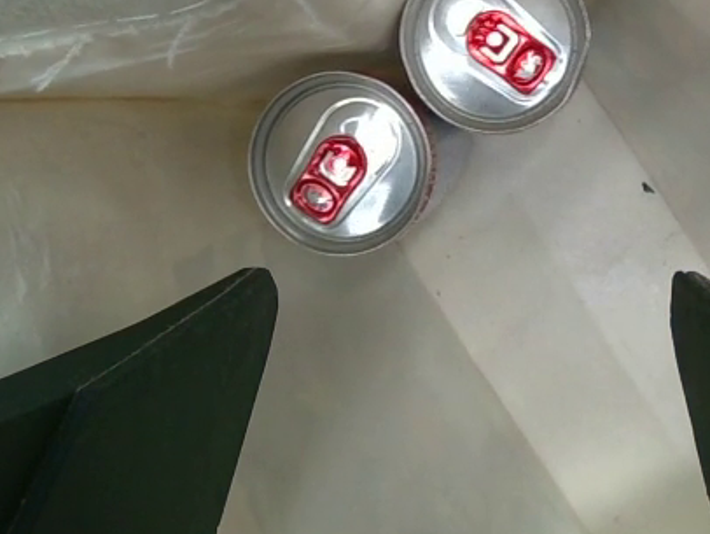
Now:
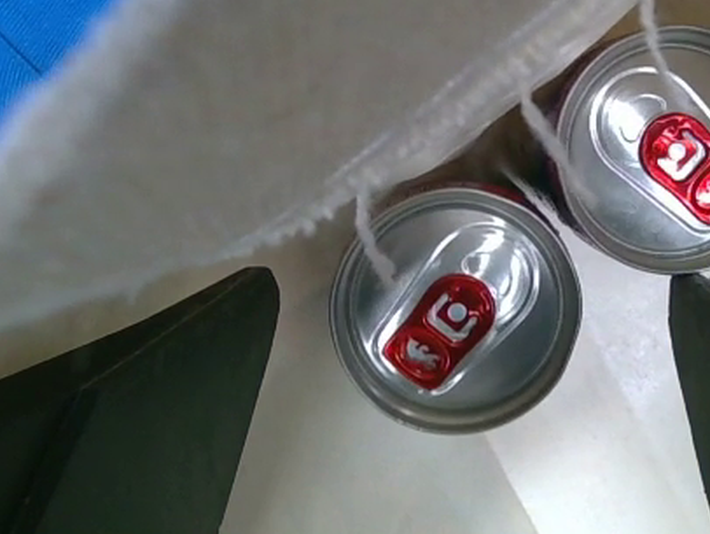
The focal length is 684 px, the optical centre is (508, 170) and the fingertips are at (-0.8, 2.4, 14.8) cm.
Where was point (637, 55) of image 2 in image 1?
out of view
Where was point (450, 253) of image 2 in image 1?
[332, 121]
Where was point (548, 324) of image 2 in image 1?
[409, 169]
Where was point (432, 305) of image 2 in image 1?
[321, 160]
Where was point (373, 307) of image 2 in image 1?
[279, 165]
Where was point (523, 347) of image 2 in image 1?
[394, 187]
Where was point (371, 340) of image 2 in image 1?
[279, 190]
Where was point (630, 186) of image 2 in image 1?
[462, 70]
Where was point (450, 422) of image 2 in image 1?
[344, 249]
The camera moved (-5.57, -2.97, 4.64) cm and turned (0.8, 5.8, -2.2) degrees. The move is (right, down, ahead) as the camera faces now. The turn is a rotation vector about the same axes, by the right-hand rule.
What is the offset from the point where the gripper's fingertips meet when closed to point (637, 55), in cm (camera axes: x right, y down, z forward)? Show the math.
Same point in image 1: out of view, so can't triangulate
Depth by eye ≈ 13.6 cm
Right of the camera = (x − centre x) × depth ÷ focal length = (637 − 508) × 13.6 ÷ 684 = 2.6 cm
Down from the camera = (y − centre y) × depth ÷ focal length = (55 − 170) × 13.6 ÷ 684 = -2.3 cm
From the fingertips = (right, down, depth) − fingertips = (2.6, -2.3, 13.6) − (-0.8, 2.4, 14.8) = (3.4, -4.7, -1.2) cm
Would closing now pinch that exact spot? no
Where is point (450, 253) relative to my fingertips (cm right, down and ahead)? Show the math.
Same point in image 1: (332, 121)
Lens distortion: small
Corrected for the turn = (332, 121) rotated by (-0.8, -5.8, 2.2) degrees = (258, 121)
Disparity in x = 258 − 450 = -192 px
Pixels from centre = 258 − 508 = -250 px
Depth = (focal length × move right − pixels from centre × move ahead) ÷ disparity = (684 × (-5.57) − (-250) × 4.64) ÷ (-192) = (-3809.88 − (-1160)) ÷ (-192) = -2649.88 ÷ (-192) = 13.8 cm
Right of the camera = (x − centre x) × depth ÷ focal length = (450 − 508) × 13.8 ÷ 684 = -1.2 cm
Down from the camera = (y − centre y) × depth ÷ focal length = (253 − 170) × 13.8 ÷ 684 = 1.7 cm
From the fingertips = (right, down, depth) − fingertips = (-1.2, 1.7, 13.8) − (-0.8, 2.4, 14.8) = (-0.4, -0.7, -1.0) cm
Would closing now pinch that exact spot? maybe
